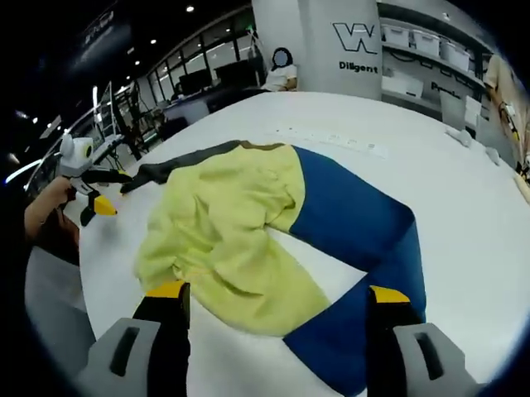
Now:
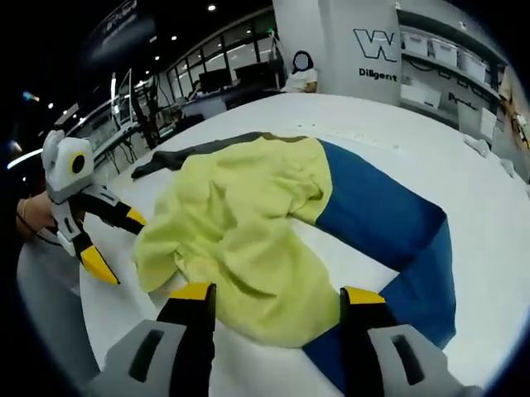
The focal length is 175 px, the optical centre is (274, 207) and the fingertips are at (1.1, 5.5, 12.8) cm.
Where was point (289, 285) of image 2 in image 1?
[273, 286]
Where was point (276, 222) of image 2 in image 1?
[255, 233]
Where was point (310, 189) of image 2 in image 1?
[283, 200]
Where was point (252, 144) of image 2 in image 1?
[230, 154]
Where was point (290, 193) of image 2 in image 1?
[264, 206]
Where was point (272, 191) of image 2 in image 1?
[248, 204]
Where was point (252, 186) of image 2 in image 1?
[232, 199]
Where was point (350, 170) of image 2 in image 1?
[324, 176]
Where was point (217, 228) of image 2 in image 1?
[206, 241]
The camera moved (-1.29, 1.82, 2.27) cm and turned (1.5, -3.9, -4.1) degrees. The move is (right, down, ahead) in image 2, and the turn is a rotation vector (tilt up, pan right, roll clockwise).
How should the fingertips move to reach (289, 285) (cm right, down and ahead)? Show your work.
Match in image 1: (273, 286)
Lens distortion: too large to triangulate
Depth by eye: about 12.9 cm
Right of the camera: about 1.2 cm
Down from the camera: about 6.2 cm
Offset = (right, down, depth) - fingertips = (1.2, 6.2, 12.9) - (1.1, 5.5, 12.8) = (0.1, 0.7, 0.1) cm
Is that point where the fingertips would close? yes
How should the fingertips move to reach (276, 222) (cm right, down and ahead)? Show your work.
Match in image 1: (255, 233)
Lens distortion: too large to triangulate
Depth by eye: about 15.2 cm
Right of the camera = (x - centre x) * depth / focal length = (276 - 274) * 15.2 / 175 = 0.2 cm
Down from the camera = (y - centre y) * depth / focal length = (222 - 207) * 15.2 / 175 = 1.3 cm
Offset = (right, down, depth) - fingertips = (0.2, 1.3, 15.2) - (1.1, 5.5, 12.8) = (-0.9, -4.2, 2.4) cm
Is that point where the fingertips would close? no
